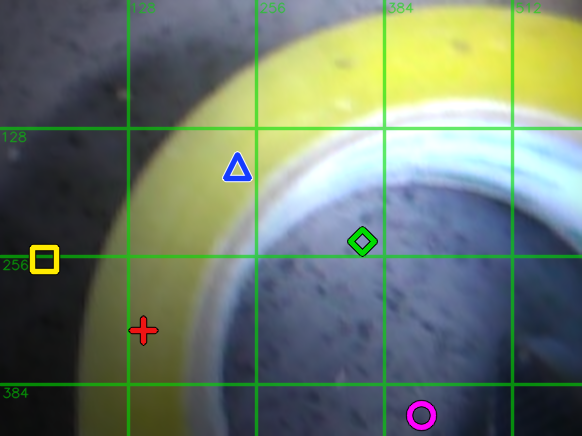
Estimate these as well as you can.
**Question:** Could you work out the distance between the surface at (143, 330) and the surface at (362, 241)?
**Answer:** 2.5 inches.

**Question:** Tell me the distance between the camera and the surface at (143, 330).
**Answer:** 5.3 inches.

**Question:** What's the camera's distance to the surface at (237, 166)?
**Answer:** 5.5 inches.

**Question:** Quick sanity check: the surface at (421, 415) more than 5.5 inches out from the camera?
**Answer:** Yes.

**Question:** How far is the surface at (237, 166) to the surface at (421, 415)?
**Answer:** 2.8 inches.

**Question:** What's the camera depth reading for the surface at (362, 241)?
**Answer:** 7.4 inches.

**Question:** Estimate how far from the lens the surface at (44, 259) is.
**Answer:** 7.6 inches.

